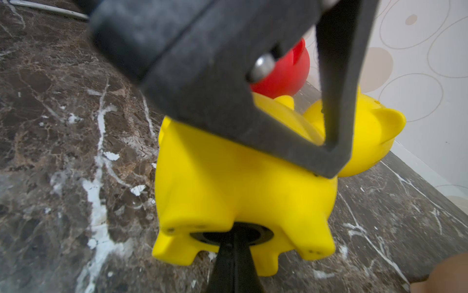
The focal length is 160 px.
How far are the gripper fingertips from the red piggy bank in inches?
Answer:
Around 9.1 inches
